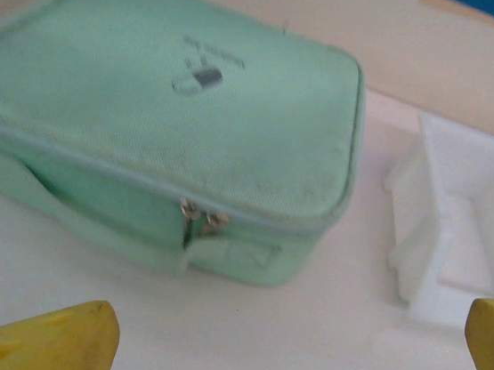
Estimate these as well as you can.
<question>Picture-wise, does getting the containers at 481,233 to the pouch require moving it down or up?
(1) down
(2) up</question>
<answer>2</answer>
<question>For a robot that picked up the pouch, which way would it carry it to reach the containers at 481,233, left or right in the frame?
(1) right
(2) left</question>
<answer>1</answer>
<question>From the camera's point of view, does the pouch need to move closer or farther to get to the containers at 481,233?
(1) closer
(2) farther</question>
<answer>2</answer>
